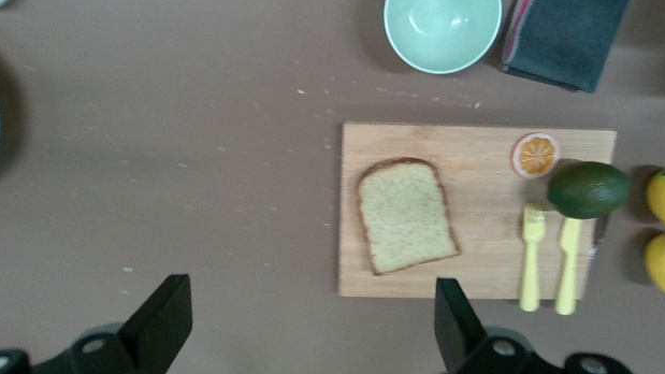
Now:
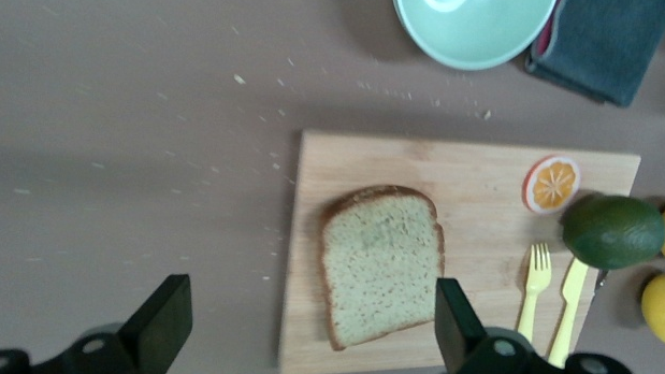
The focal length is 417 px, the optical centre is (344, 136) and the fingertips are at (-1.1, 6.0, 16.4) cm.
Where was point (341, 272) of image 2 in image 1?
[373, 217]
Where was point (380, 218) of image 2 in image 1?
[397, 179]
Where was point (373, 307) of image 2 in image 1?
[399, 244]
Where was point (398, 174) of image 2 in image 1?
[410, 149]
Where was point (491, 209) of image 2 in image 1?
[486, 174]
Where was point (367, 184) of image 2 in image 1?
[389, 156]
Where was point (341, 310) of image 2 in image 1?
[375, 245]
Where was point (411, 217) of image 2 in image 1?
[420, 179]
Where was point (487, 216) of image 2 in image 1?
[484, 180]
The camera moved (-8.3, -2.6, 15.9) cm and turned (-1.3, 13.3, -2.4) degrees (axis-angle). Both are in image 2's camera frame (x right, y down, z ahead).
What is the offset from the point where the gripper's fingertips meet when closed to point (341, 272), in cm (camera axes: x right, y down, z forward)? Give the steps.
In image 1: (373, 217)
Lens distortion: small
With the camera's turn undone = (373, 217) rotated by (1.3, -13.3, 2.4) degrees = (272, 207)
Shift in x = 272 − 341 = -69 px
Pixels from centre = 272 − 344 = -72 px
Depth = (focal length × move right − pixels from centre × move ahead) / shift = (417 × (-8.3) − (-72) × 15.9) / (-69) = (-3461.1 − (-1144.8)) / (-69) = -2316.3 / (-69) = 33.6 cm
Right of the camera = (x − centre x) × depth / focal length = (341 − 344) × 33.6 / 417 = -0.2 cm
Down from the camera = (y − centre y) × depth / focal length = (272 − 136) × 33.6 / 417 = 11.0 cm
From the fingertips = (right, down, depth) − fingertips = (-0.2, 11.0, 33.6) − (-1.1, 6.0, 16.4) = (0.9, 5.0, 17.2) cm
Between the fingers? no
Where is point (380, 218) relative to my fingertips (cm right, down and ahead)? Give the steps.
In image 1: (397, 179)
Lens distortion: small
With the camera's turn undone = (397, 179) rotated by (1.3, -13.3, 2.4) degrees = (298, 169)
Shift in x = 298 − 380 = -82 px
Pixels from centre = 298 − 344 = -46 px
Depth = (focal length × move right − pixels from centre × move ahead) / shift = (417 × (-8.3) − (-46) × 15.9) / (-82) = (-3461.1 − (-731.4)) / (-82) = -2729.7 / (-82) = 33.3 cm
Right of the camera = (x − centre x) × depth / focal length = (380 − 344) × 33.3 / 417 = 2.9 cm
Down from the camera = (y − centre y) × depth / focal length = (218 − 136) × 33.3 / 417 = 6.5 cm
From the fingertips = (right, down, depth) − fingertips = (2.9, 6.5, 33.3) − (-1.1, 6.0, 16.4) = (4.0, 0.5, 16.9) cm
Between the fingers? no
